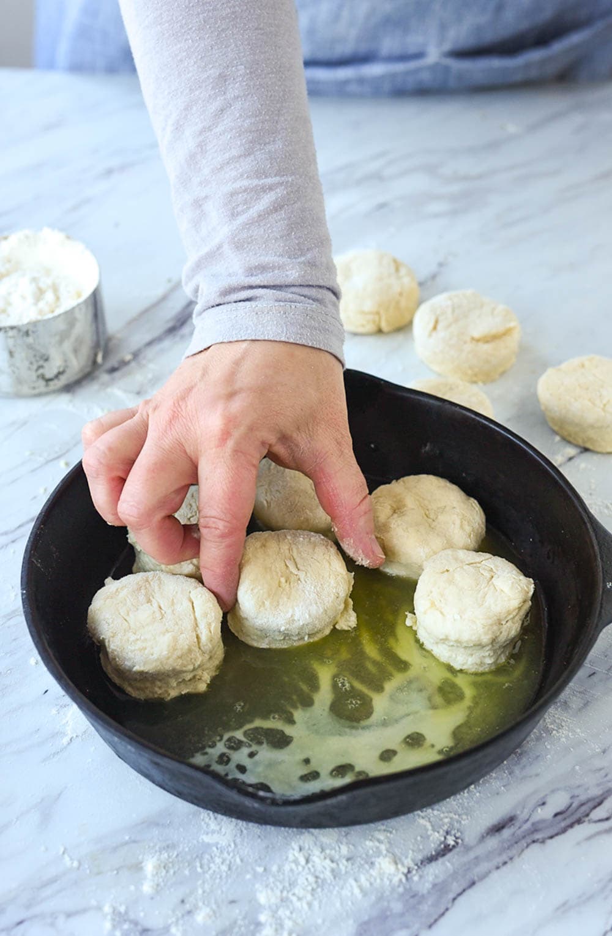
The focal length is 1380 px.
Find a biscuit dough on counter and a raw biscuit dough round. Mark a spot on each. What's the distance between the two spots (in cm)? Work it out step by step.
Biscuit dough on counter: at (466, 336), depth ≈ 89.6 cm
Raw biscuit dough round: at (157, 633), depth ≈ 68.7 cm
Gap across the image ≈ 24.5 cm
Depth gap = 89.6 − 68.7 = 20.9 cm
Total distance = √(gap across the image² + depth gap²) = √(24.5² + 20.9²) = 32.2 cm
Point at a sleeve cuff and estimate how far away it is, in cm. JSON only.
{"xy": [270, 327], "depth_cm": 68.5}
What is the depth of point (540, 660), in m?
0.717
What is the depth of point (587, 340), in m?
0.949
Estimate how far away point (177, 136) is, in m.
0.712
